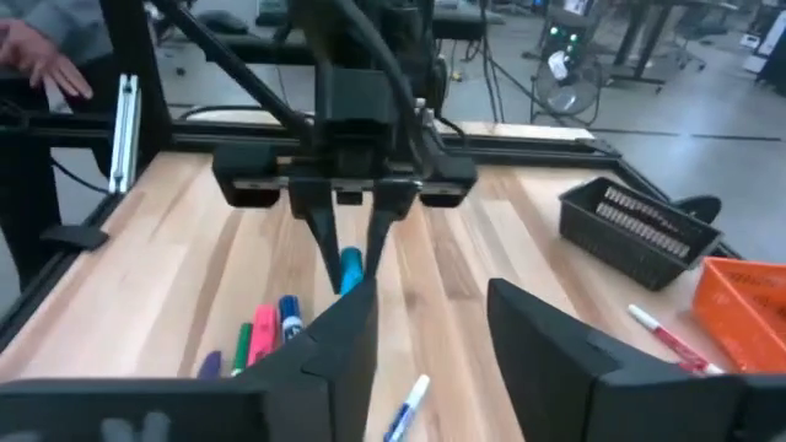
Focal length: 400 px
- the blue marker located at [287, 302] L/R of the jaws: left
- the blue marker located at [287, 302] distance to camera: 36 cm
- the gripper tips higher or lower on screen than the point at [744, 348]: higher
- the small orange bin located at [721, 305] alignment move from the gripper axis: right by 30 cm, down by 15 cm
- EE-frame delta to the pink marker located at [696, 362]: right by 26 cm, down by 19 cm, forward by 20 cm
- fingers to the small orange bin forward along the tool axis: 23 cm
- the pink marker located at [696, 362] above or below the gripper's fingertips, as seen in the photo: below
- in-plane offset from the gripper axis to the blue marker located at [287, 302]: left by 11 cm, down by 14 cm
